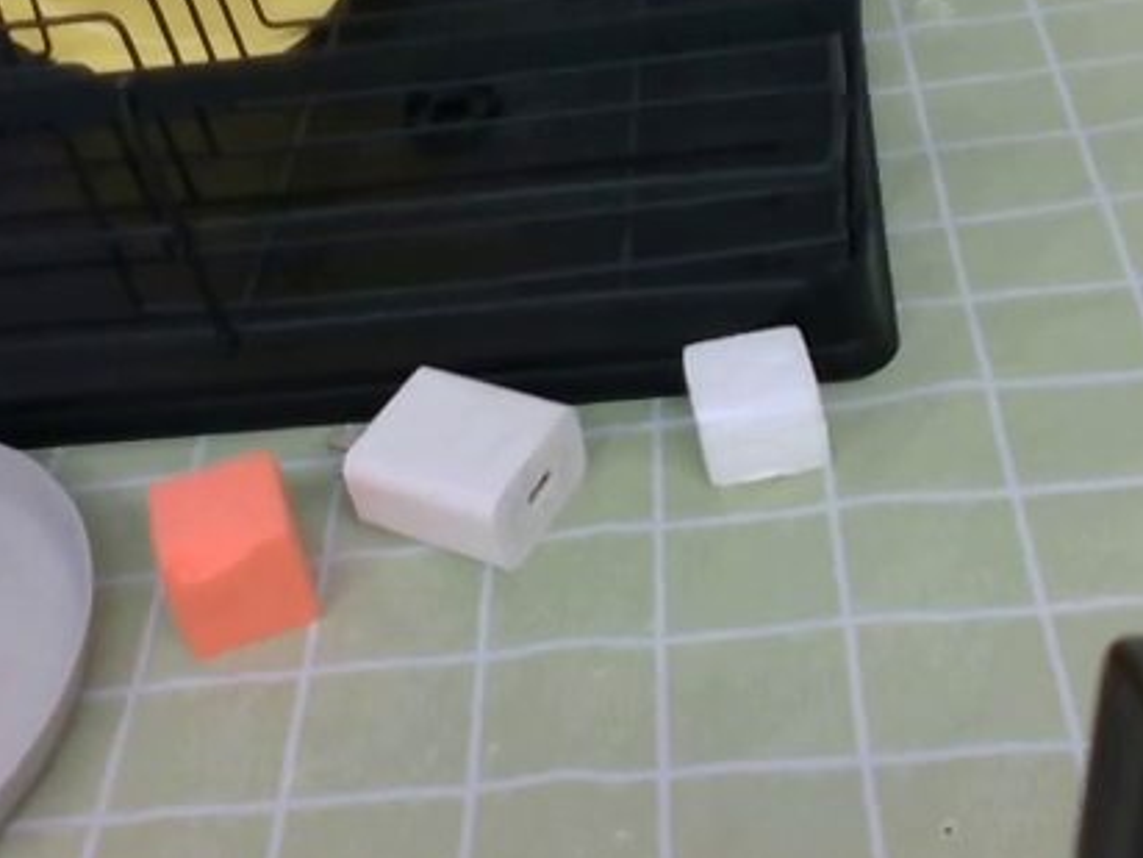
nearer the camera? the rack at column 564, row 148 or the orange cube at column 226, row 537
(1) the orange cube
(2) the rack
(1)
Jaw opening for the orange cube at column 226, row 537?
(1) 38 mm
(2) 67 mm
(1)
